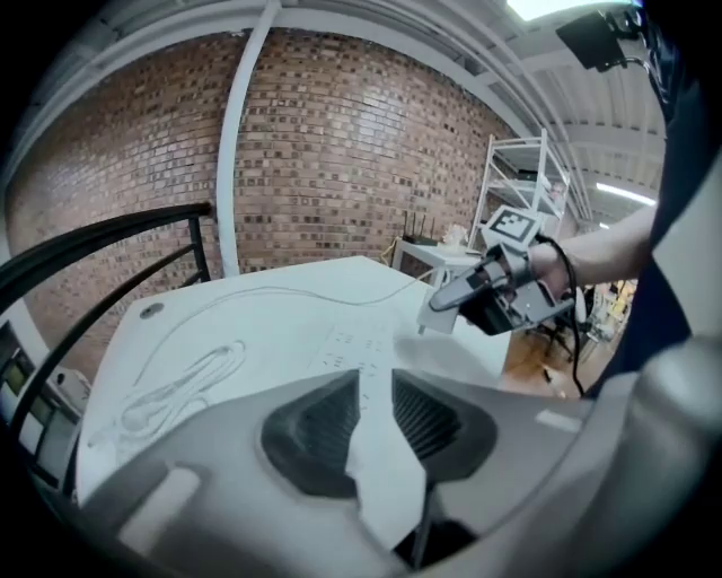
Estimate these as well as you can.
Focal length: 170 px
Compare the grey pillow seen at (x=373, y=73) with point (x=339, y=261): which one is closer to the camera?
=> Not in frame
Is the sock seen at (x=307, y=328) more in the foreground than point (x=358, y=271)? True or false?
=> Not in view
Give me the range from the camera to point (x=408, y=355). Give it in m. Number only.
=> 0.254
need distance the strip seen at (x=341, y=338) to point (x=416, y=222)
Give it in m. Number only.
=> 1.330
